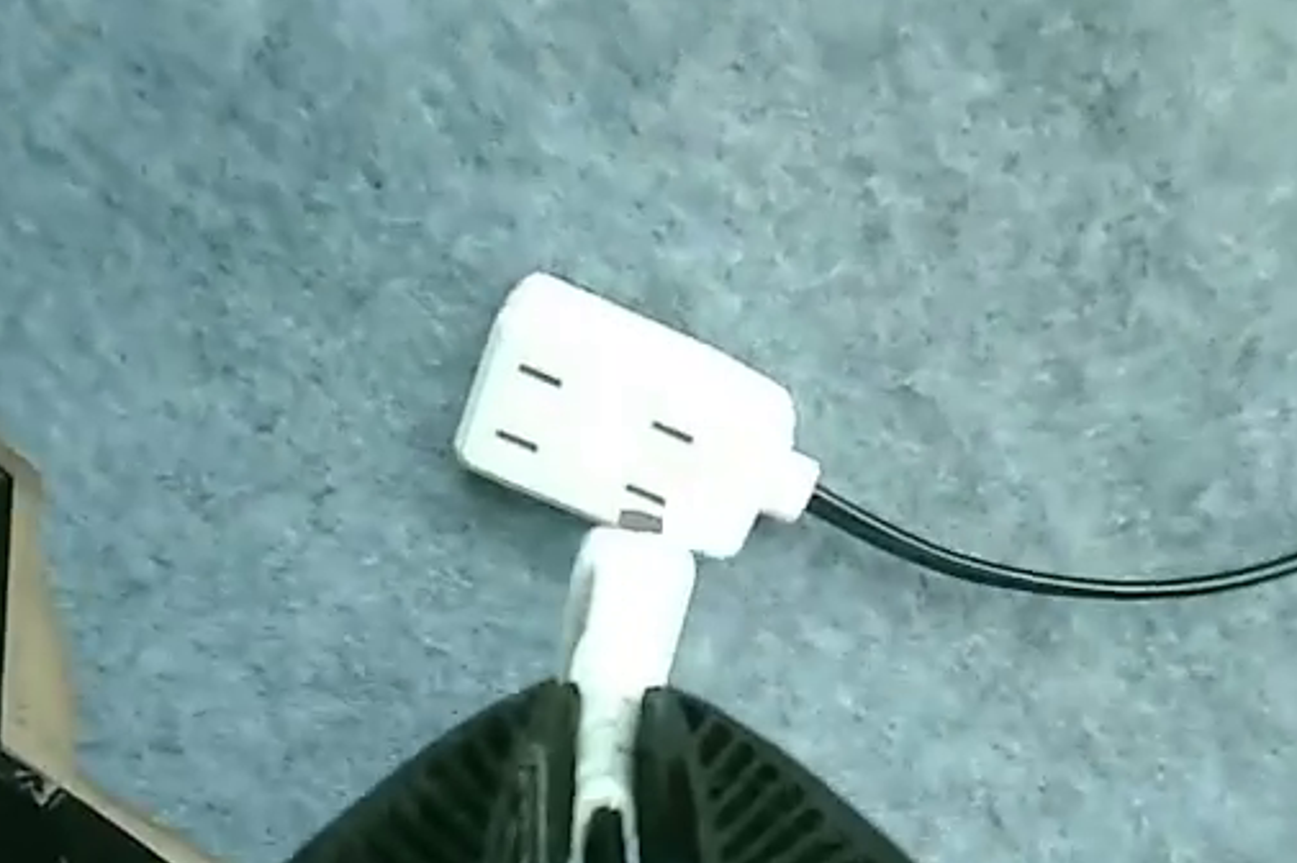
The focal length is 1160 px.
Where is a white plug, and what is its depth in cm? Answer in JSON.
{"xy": [602, 412], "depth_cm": 18.1}
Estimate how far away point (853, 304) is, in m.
0.191
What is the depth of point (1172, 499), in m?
0.203
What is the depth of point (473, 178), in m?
0.184
